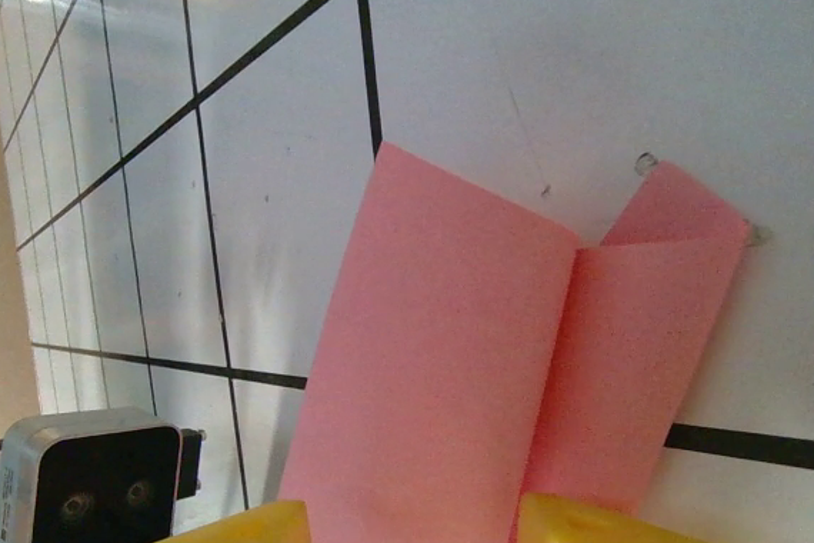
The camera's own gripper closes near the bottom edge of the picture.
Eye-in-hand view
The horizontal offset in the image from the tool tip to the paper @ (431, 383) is 0.4 centimeters to the right.
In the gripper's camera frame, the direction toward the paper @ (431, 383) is up.
